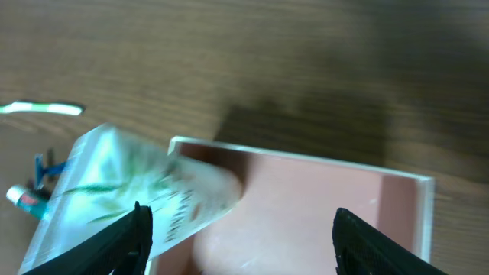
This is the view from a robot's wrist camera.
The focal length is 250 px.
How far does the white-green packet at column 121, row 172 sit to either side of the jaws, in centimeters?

Left: 4.6 centimeters

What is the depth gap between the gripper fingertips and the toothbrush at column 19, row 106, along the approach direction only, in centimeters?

Approx. 26.7 centimeters

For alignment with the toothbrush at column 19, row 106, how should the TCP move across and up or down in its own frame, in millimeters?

Left: 325 millimeters / down: 37 millimeters

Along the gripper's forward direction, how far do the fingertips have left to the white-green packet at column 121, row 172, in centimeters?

Approx. 0.7 centimeters

